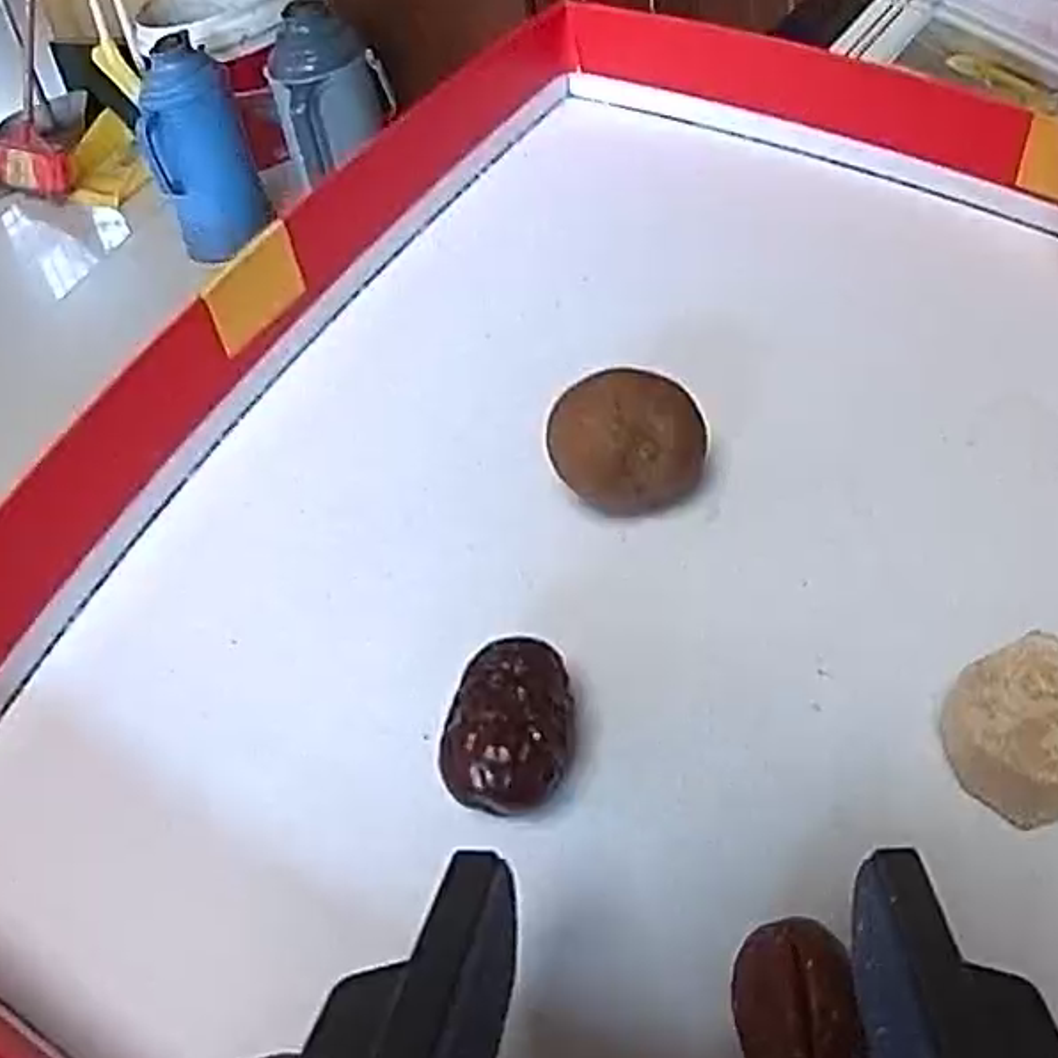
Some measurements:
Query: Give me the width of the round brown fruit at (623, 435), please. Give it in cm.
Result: 2.6 cm
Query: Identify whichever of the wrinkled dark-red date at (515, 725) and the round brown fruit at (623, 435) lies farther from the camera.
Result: the round brown fruit
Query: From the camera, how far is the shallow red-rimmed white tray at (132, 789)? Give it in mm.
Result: 159 mm
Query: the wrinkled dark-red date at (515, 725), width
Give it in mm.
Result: 19 mm
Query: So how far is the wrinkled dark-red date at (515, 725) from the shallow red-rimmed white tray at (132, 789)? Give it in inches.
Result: 2.7 in
